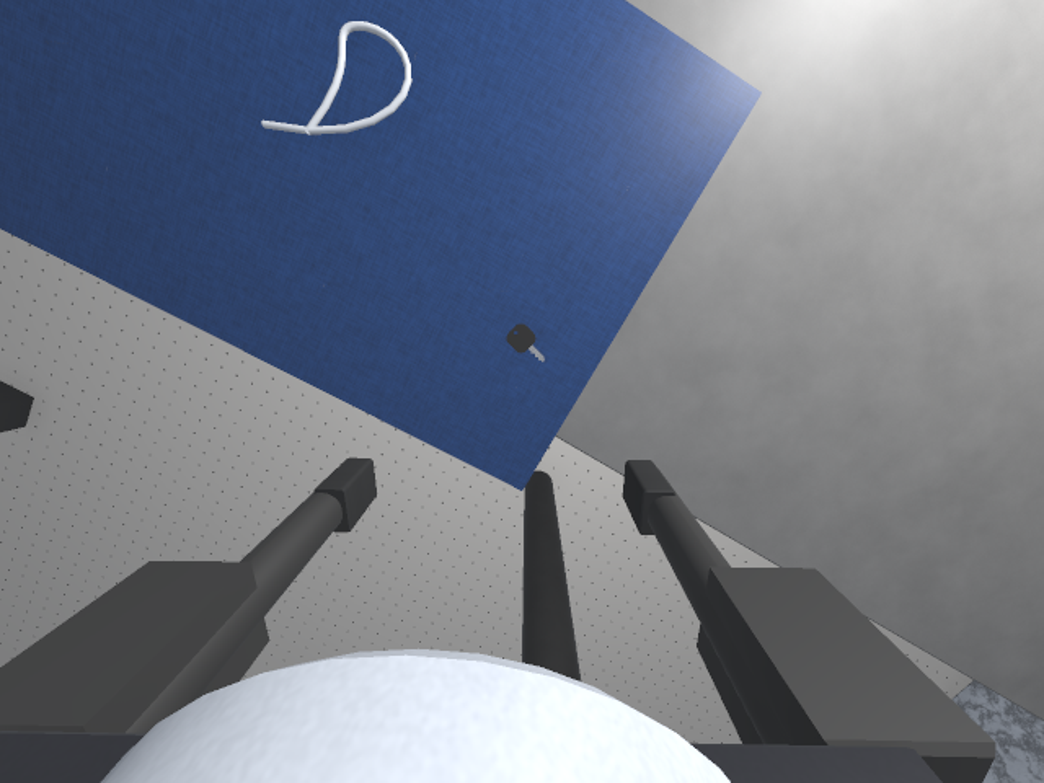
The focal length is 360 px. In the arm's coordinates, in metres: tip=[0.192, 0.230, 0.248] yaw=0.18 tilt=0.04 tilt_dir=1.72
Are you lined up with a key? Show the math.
Key: pixel (522, 340)
Where the gripper would land: (517, 367)
Error right in the picture: about 0.006 m
Error up in the picture: about 0.028 m
Picture right, in the arm's axes = (cos(yaw), sin(yaw)) = (cos(0.18), sin(0.18)) = (0.984, 0.179)
Picture up, in the arm's axes = (-sin(yaw), cos(yaw)) = (-0.179, 0.984)
Move = error right * picture right + error up * picture up = 0.006 * (0.984, 0.179) + 0.028 * (-0.179, 0.984) = (0.001, 0.029) m
New position = tip + move = (0.192, 0.230) + (0.001, 0.029) = (0.193, 0.259) m
Length of the move = sqrt(0.001^2 + 0.029^2) = 0.029 m
Lined up (within 0.02 m)? 0.029 >= 0.02, so no
